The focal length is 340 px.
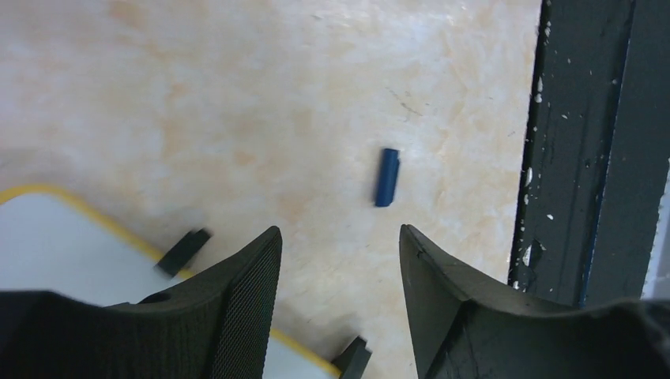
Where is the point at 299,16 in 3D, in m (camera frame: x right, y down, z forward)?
(-0.026, -0.112, 0.221)

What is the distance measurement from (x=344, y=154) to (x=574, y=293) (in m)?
0.23

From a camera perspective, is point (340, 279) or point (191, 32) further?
point (340, 279)

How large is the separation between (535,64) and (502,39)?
0.03 meters

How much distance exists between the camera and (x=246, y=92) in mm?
227

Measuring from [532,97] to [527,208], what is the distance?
0.09 m

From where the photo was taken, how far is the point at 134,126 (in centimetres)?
22.3

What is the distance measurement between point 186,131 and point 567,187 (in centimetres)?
28.7

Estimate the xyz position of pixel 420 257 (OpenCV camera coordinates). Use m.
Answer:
(0.025, 0.021, 0.108)

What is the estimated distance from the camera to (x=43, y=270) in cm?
18.2

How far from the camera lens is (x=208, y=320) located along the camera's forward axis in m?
0.07

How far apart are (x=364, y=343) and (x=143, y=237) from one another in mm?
179

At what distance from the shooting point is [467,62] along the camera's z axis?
0.787 ft

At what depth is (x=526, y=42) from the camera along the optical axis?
0.24 m

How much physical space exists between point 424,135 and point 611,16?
0.520 feet

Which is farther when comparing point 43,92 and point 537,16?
point 537,16

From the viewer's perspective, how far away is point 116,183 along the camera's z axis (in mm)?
228

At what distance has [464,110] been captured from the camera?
24.7 cm

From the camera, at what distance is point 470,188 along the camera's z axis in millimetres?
260

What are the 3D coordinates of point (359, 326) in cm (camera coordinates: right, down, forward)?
(1.5, 10.9, 27.2)
